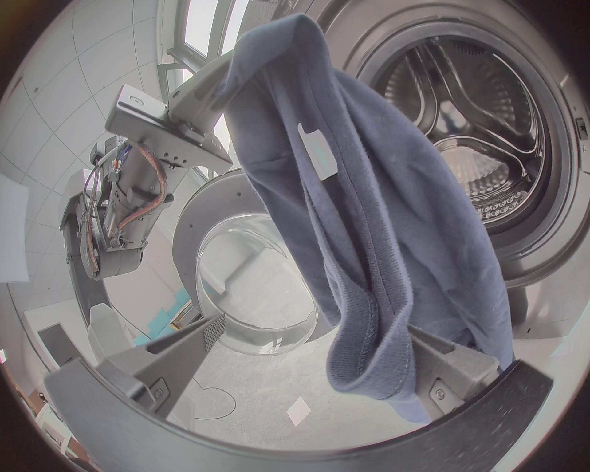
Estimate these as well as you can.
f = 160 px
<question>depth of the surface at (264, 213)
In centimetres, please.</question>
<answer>Roughly 27.9cm.</answer>
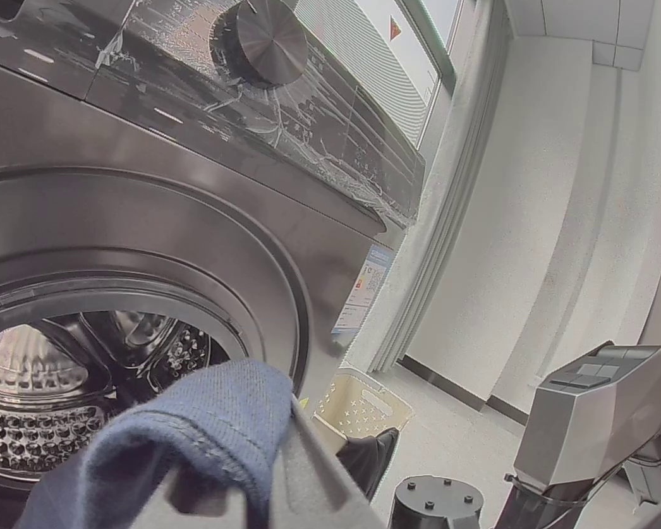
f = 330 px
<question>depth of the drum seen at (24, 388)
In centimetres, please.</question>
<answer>Roughly 36.6cm.</answer>
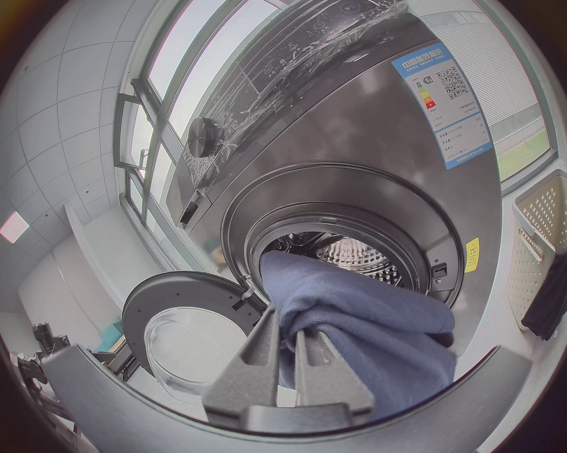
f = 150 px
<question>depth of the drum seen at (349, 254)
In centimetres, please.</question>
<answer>Roughly 54.8cm.</answer>
